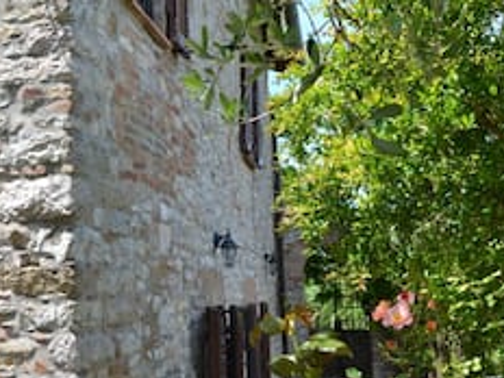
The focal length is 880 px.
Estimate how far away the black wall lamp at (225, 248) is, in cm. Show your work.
Opposite edges: (213, 232), (235, 261)
True span ≈ 26.8 cm
Span in pixels = √((235 - 213)² + (261 - 232)²) = 36 px
Distance from the camera = focal length × true span / span in pixels = 880 × 26.8 / 36 = 655.1 cm
